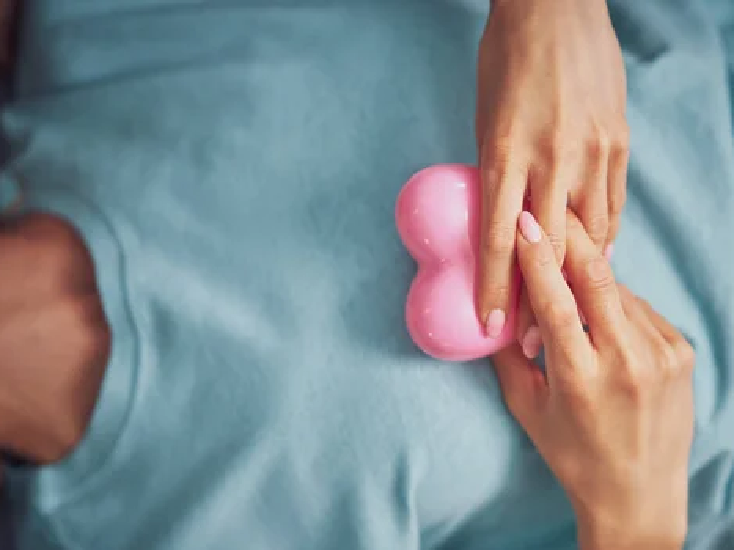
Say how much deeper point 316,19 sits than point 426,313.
8.6 cm
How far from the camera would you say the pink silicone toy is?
50.4 cm
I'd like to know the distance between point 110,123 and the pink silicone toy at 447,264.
20.6 cm
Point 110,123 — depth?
57.7 cm
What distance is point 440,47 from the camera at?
57.3 cm
